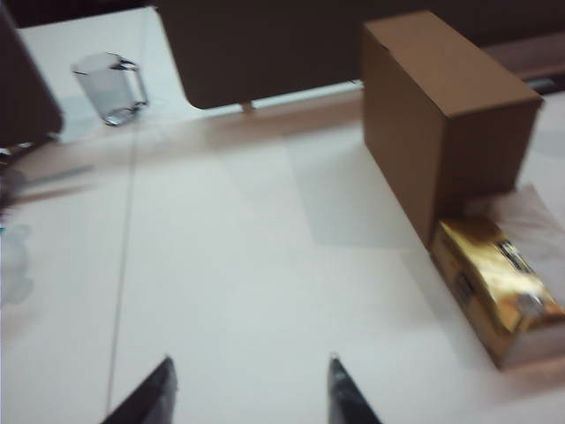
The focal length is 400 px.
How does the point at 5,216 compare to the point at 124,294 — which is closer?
the point at 124,294

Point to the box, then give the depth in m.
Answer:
[441, 115], 0.353 m

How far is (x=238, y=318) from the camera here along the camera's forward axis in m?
0.42

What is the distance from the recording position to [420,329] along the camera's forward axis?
1.294 ft

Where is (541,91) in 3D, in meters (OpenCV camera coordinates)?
(0.431, -0.209, 0.690)

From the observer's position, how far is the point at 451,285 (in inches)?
16.02

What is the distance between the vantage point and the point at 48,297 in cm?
46.9

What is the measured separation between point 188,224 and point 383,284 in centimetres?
26.4

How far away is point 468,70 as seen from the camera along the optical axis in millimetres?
396

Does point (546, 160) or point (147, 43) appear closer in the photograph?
point (546, 160)

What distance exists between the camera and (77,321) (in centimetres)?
44.1

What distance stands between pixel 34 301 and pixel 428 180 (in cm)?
46.1

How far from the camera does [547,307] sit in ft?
1.08

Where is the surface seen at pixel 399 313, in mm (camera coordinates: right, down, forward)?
(112, 102, 410)

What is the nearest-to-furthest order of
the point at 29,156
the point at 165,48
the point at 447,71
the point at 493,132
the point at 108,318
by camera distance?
the point at 493,132 → the point at 447,71 → the point at 108,318 → the point at 29,156 → the point at 165,48

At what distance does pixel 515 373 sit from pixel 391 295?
0.417ft

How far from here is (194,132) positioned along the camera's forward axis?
0.70 m

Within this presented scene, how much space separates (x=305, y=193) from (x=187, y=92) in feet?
0.94
